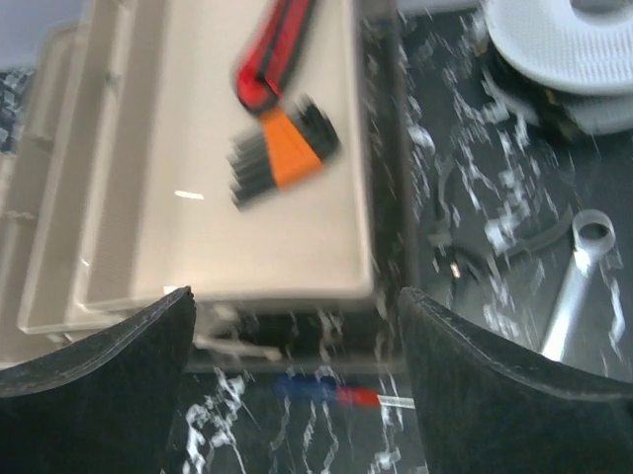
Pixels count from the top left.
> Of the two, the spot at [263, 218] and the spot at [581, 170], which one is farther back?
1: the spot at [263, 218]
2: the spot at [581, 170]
2
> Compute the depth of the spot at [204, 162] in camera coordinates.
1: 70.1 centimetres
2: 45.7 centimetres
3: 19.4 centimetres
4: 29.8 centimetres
4
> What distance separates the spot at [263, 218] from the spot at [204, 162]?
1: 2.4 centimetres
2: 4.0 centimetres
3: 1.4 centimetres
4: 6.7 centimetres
4
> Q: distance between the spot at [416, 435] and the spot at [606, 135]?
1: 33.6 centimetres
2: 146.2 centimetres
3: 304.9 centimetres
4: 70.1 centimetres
1
